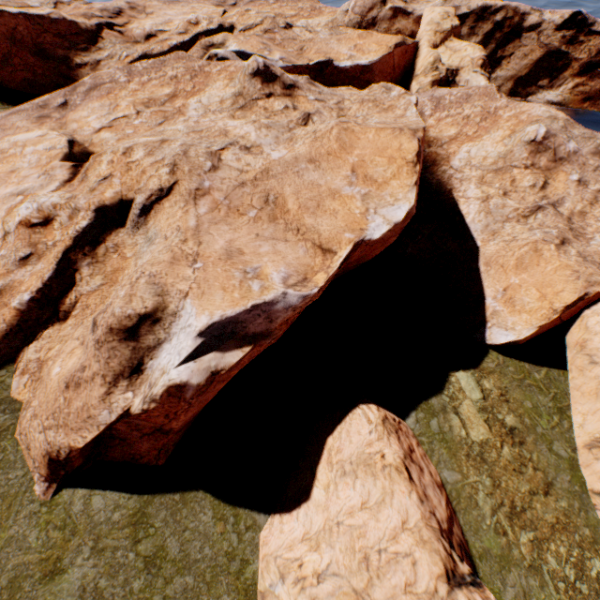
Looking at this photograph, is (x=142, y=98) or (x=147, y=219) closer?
(x=147, y=219)

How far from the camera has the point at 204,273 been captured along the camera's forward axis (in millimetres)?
14148

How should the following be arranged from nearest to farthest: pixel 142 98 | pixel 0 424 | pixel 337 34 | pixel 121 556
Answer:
pixel 121 556
pixel 0 424
pixel 142 98
pixel 337 34

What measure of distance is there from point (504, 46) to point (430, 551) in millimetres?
66278

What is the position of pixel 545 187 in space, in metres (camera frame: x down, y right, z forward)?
(-10.04, 21.78, 26.66)

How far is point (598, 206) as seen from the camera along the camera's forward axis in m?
24.7

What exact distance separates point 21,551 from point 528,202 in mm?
38307

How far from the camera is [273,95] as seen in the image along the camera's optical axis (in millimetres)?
29078

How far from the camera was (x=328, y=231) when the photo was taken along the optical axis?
16688 millimetres

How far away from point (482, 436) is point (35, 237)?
28717mm

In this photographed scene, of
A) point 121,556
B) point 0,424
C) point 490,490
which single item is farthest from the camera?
point 490,490

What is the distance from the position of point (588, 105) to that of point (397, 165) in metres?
49.2

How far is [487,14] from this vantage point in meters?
45.8

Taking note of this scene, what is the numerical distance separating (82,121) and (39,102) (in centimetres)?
516

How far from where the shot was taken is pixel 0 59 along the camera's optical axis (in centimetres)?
3356

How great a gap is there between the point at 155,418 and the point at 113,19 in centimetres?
6005

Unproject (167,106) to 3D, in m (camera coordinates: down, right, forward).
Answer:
(-18.95, -12.98, 29.36)

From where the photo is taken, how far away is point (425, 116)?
34.3 metres

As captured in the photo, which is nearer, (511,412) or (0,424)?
(0,424)

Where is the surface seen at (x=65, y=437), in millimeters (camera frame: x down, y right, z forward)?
(5665, -9687, 12375)

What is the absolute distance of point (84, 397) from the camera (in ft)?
41.3

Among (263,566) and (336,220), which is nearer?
(263,566)

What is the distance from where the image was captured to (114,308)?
522 inches
